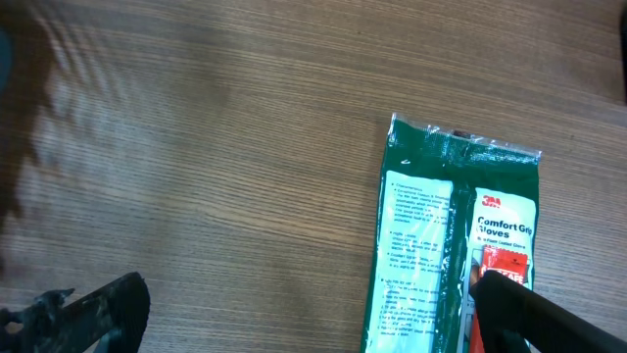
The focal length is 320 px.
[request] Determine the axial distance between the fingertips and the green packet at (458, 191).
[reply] 14.1 cm.
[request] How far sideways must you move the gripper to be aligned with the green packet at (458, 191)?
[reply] Just about 10.9 cm right.
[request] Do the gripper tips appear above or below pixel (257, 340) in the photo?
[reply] In the photo, the gripper tips are above pixel (257, 340).
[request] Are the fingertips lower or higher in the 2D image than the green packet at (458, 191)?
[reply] The fingertips are lower in the 2D image.
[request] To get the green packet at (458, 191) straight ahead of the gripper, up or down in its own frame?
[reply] Go down.
